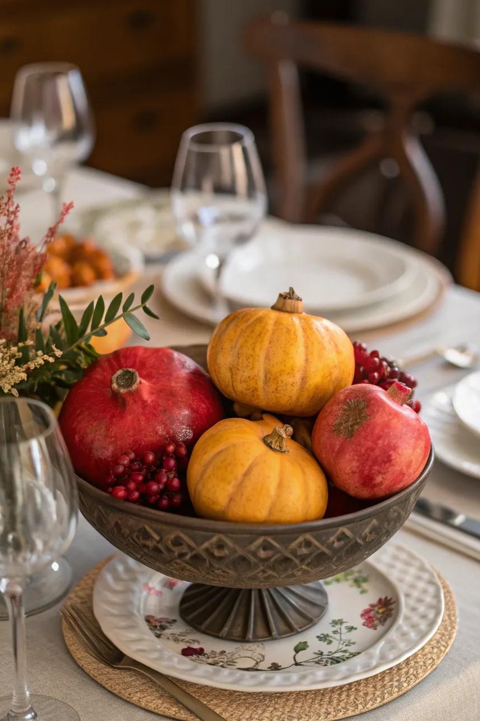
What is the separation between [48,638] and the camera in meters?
0.76

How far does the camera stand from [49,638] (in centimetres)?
76

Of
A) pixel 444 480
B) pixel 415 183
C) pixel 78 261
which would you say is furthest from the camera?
pixel 415 183

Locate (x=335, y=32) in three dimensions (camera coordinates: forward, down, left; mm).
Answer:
(2032, -651, -189)

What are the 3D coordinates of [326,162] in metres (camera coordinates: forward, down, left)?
(2.89, -0.56, -0.25)

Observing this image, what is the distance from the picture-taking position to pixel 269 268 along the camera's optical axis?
4.76 feet

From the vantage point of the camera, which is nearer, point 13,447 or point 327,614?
point 13,447

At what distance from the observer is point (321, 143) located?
3.19m

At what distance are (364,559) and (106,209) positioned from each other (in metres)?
1.01

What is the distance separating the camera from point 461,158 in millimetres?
2226

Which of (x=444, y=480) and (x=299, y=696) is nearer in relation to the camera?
(x=299, y=696)

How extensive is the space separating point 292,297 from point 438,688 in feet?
0.97

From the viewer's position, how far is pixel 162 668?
70 cm

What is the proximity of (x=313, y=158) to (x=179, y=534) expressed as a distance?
283 centimetres

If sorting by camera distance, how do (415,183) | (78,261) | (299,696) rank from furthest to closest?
(415,183) > (78,261) > (299,696)

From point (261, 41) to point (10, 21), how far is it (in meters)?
1.81

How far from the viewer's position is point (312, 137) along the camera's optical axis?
3333 millimetres

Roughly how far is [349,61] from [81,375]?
4.56ft

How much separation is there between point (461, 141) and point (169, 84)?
80.8 inches

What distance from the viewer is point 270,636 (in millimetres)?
745

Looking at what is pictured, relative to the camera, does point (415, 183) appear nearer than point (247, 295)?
No

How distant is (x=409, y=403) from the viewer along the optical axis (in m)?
0.77

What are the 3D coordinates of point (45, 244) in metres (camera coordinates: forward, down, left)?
(0.80, -0.09, 0.15)
